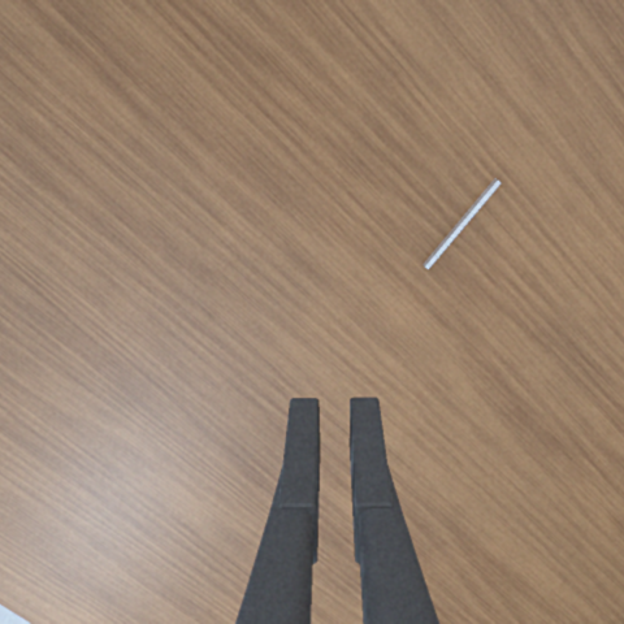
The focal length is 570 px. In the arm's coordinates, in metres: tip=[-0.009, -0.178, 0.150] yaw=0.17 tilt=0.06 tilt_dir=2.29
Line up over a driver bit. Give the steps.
Driver bit: pixel (462, 222)
Where the gripper would land: (342, 222)
Offset right in the picture ~ 0.071 m
Offset up in the picture ~ 0.000 m
Picture right, in the arm's axes = (cos(yaw), sin(yaw)) = (cos(0.17), sin(0.17)) = (0.986, 0.169)
Picture up, in the arm's axes = (-sin(yaw), cos(yaw)) = (-0.169, 0.986)
Move = offset right * picture right + offset up * picture up = 0.071 * (0.986, 0.169) + 0.000 * (-0.169, 0.986) = (0.070, 0.012) m
Goal = tip + move = (-0.009, -0.178) + (0.070, 0.012) = (0.061, -0.166) m
Length of the move = sqrt(0.070**2 + 0.012**2) = 0.071 m
Lined up already (within 0.02 m)? 0.071 >= 0.02, so no
